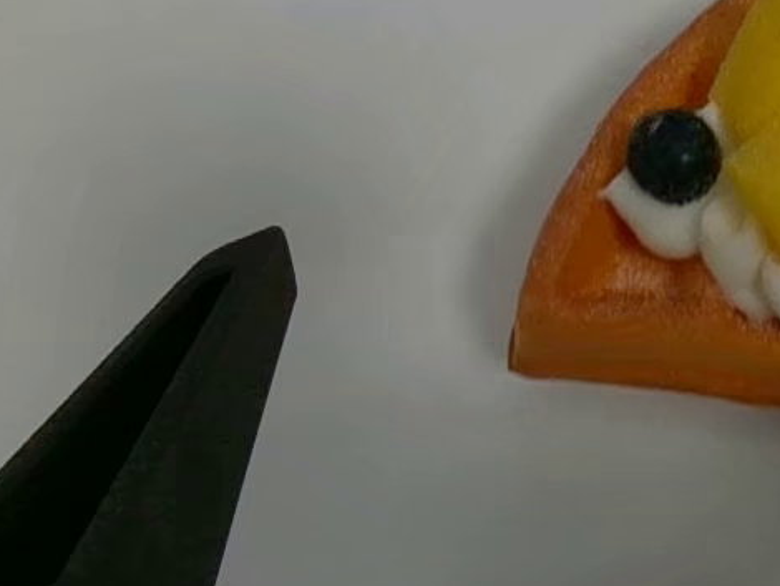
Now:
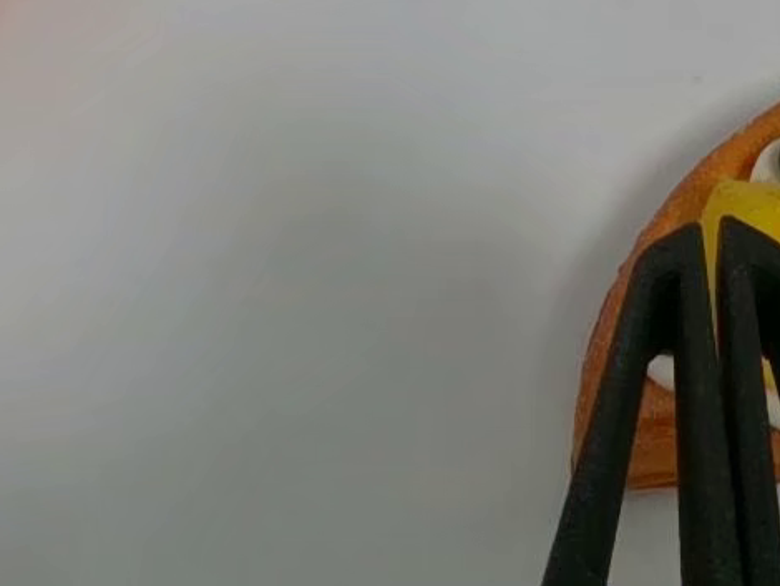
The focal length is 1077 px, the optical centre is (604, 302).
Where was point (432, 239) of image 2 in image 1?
[338, 315]
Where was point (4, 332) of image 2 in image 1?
out of view
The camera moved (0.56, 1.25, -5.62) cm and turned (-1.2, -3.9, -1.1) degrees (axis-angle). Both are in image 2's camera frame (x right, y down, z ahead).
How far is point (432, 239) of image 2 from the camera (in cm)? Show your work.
Same point in image 1: (338, 315)
Lens distortion: small
Corrected for the turn = (338, 315) rotated by (1.2, 3.9, 1.1) degrees = (415, 288)
Disparity in y = 288 - 239 = 49 px
Pixels from centre = 288 - 302 = -14 px
Depth = (focal length * move down - pixels from centre * move ahead) / disparity = (1077 * 1.25 - (-14) * (-5.62)) / 49 = (1346.25 - 78.68) / 49 = 1267.57 / 49 = 25.9 cm
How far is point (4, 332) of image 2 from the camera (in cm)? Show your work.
Same point in image 1: out of view, so can't triangulate
Depth: about 28.0 cm
